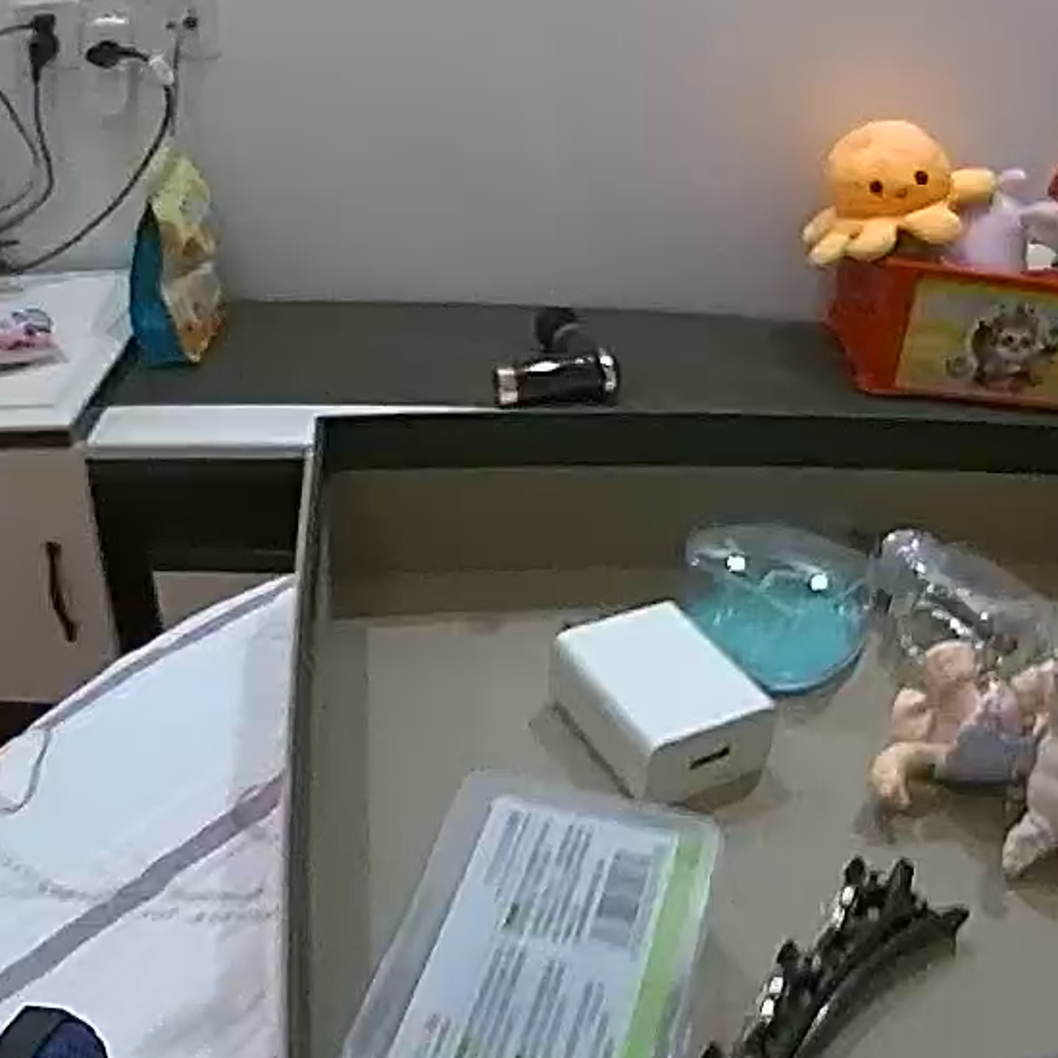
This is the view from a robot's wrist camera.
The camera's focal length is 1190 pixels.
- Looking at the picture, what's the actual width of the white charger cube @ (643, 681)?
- 5.6 centimetres.
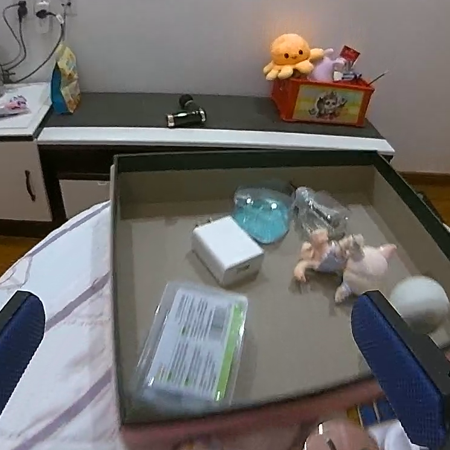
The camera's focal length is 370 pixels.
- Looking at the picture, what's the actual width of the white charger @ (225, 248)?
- 5.6 centimetres.
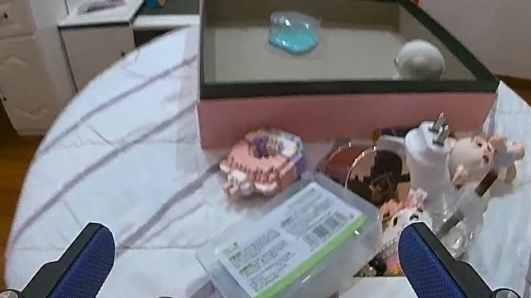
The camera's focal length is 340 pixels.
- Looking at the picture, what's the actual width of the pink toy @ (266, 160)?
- 6.1 centimetres.
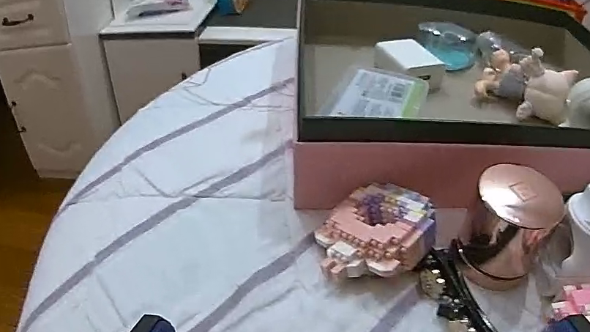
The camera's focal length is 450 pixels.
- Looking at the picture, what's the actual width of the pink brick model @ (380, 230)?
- 6.1 centimetres.
